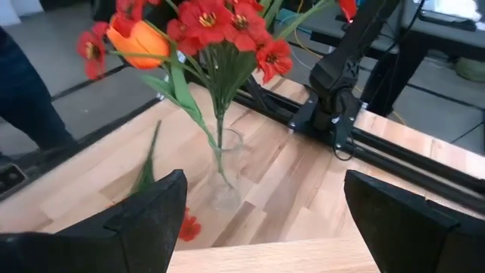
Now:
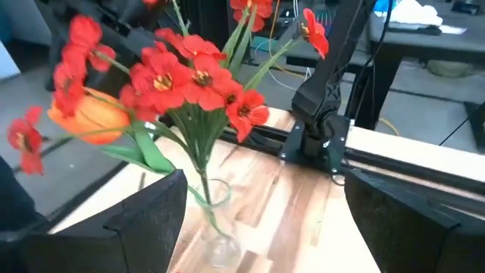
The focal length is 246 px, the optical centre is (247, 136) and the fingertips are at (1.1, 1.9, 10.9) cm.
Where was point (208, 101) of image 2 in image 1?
[243, 42]
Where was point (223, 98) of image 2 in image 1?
[255, 43]
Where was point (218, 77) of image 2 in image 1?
[254, 24]
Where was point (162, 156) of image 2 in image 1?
[189, 94]
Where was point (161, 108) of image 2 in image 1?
[203, 41]
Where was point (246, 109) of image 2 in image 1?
[274, 57]
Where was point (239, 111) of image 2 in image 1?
[267, 57]
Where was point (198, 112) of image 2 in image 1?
[230, 53]
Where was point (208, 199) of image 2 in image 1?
[220, 144]
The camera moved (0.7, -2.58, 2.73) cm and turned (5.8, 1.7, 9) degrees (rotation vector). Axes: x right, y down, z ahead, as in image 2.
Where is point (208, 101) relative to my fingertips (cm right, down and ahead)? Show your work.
Same point in image 1: (243, 42)
Lens distortion: small
With the camera's turn undone = (243, 42) rotated by (-5.8, -1.7, -9) degrees = (224, 72)
Disparity in y = 72 − 101 = -29 px
Pixels from centre = 72 − 136 = -64 px
Depth = (focal length × move down − pixels from centre × move ahead) / disparity = (246 × (-2.58) − (-64) × 2.73) / (-29) = (-634.68 − (-174.72)) / (-29) = -459.96 / (-29) = 15.9 cm
Right of the camera = (x − centre x) × depth / focal length = (208 − 247) × 15.9 / 246 = -2.5 cm
Down from the camera = (y − centre y) × depth / focal length = (101 − 136) × 15.9 / 246 = -2.3 cm
From the fingertips = (right, down, depth) − fingertips = (-2.5, -2.3, 15.9) − (1.1, 1.9, 10.9) = (-3.6, -4.2, 5.0) cm
Between the fingers? no
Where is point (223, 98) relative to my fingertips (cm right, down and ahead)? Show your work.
Same point in image 1: (255, 43)
Lens distortion: small
With the camera's turn undone = (255, 43) rotated by (-5.8, -1.7, -9) degrees = (235, 71)
Disparity in y = 71 − 98 = -27 px
Pixels from centre = 71 − 136 = -65 px
Depth = (focal length × move down − pixels from centre × move ahead) / disparity = (246 × (-2.58) − (-65) × 2.73) / (-27) = (-634.68 − (-177.45)) / (-27) = -457.23 / (-27) = 16.9 cm
Right of the camera = (x − centre x) × depth / focal length = (223 − 247) × 16.9 / 246 = -1.6 cm
Down from the camera = (y − centre y) × depth / focal length = (98 − 136) × 16.9 / 246 = -2.6 cm
From the fingertips = (right, down, depth) − fingertips = (-1.6, -2.6, 16.9) − (1.1, 1.9, 10.9) = (-2.7, -4.5, 6.0) cm
Between the fingers? no
